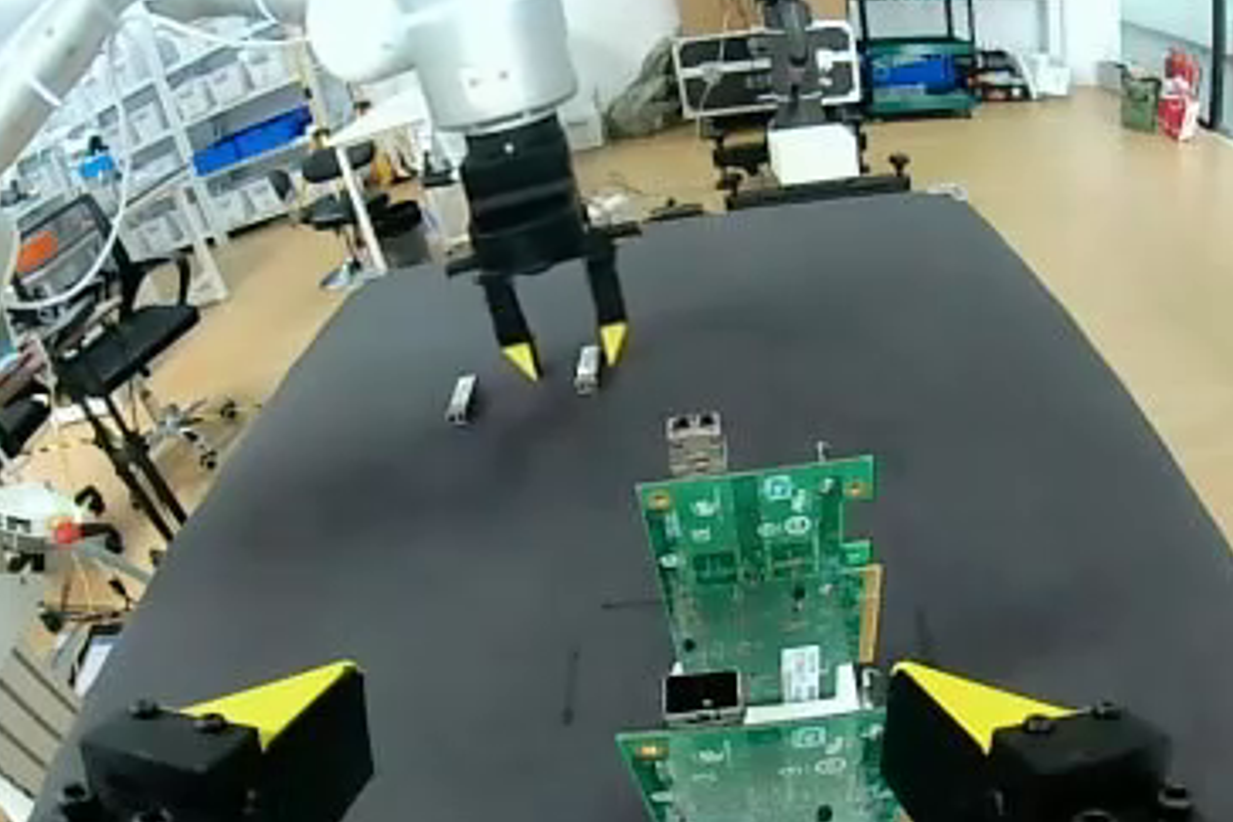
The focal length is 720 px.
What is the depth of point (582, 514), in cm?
40.8
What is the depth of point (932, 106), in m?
3.260
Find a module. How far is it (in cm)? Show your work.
Location: (769, 585)
Edge pixels: (664, 598), (873, 573)
Size in the image = sqrt((873 - 664)**2 + (598 - 573)**2) = 210 px
Physical size ~ 6.5 cm
Depth = focal length * physical size / size in the image = 720 * 6.5 / 210 = 22.3 cm
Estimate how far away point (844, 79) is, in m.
2.905
